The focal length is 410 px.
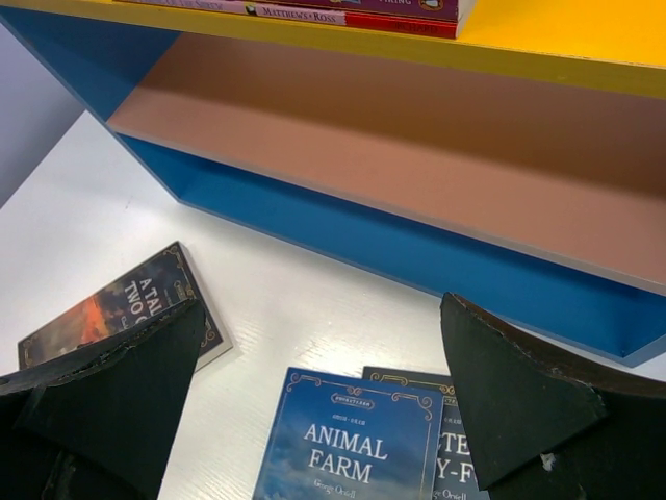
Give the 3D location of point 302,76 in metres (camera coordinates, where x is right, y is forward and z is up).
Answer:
(-0.028, 0.356, 0.153)

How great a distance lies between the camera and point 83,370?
82 mm

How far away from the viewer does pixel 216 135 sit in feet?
1.145

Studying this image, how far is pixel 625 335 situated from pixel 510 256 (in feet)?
0.358

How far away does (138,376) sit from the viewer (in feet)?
0.328

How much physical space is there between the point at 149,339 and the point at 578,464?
0.097 m

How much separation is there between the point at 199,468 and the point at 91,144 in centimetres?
49.0

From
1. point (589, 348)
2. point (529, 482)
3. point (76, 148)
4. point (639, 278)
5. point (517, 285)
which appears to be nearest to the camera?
point (529, 482)

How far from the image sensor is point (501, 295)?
0.367m

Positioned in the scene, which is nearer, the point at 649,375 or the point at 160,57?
the point at 649,375

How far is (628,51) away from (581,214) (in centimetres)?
13.4

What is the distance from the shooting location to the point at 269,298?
16.86 inches

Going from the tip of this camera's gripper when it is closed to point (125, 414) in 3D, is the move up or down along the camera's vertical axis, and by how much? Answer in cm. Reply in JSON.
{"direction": "down", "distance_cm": 1.8}

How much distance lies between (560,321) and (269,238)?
300 mm

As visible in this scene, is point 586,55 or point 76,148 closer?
point 586,55

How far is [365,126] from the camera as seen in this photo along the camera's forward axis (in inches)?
12.41

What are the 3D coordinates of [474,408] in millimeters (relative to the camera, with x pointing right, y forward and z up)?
(39, 113, -43)

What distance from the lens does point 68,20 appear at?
33.3 cm

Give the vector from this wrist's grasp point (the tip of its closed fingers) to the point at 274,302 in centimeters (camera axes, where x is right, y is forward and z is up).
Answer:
(-5.7, 27.6, -3.2)

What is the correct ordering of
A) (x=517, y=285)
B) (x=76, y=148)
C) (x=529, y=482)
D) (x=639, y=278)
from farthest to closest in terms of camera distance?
(x=76, y=148) > (x=517, y=285) > (x=639, y=278) > (x=529, y=482)

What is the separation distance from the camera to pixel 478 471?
11.1 centimetres

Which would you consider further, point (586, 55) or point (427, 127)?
point (427, 127)

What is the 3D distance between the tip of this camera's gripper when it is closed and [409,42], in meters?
0.109

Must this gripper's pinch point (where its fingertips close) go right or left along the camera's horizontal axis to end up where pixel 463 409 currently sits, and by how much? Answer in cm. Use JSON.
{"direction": "right", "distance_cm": 4.4}

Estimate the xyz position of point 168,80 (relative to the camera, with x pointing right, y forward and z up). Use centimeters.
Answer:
(-16.3, 39.9, 16.9)

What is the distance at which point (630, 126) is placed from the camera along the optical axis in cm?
26.6

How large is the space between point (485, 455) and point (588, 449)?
48 millimetres
